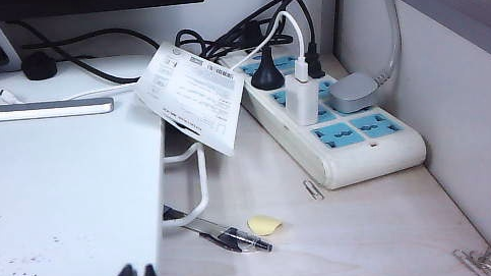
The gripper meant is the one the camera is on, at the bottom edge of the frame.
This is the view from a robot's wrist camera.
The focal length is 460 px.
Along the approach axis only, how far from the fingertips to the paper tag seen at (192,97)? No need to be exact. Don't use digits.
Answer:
thirty-four centimetres
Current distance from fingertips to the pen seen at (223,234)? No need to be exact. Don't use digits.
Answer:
twenty-nine centimetres
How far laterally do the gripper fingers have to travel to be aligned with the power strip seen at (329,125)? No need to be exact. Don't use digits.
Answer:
fourteen centimetres to the right
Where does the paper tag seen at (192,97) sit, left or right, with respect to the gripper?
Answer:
right
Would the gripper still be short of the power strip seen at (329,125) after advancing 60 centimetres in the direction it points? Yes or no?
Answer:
no
